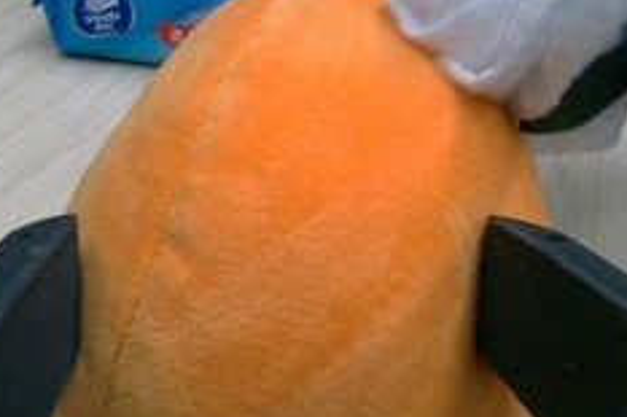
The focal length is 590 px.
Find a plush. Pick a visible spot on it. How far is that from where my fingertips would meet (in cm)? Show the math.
Where the fingertips would meet: pixel (278, 251), depth: about 11.4 cm
Plush: pixel (286, 404), depth: about 7.5 cm
Ahead = object depth - fingertip depth = 7.5 - 11.4 = -3.9 cm
Right of the fingertips: about -0.2 cm
Down from the fingertips: about 1.7 cm
Distance = sqrt(ahead^2 + right^2 + down^2) = sqrt((-3.9)^2 + (-0.2)^2 + 1.7^2) = 4.3 cm
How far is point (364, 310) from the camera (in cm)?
7.8
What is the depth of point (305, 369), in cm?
7.6
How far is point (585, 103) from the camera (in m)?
0.120
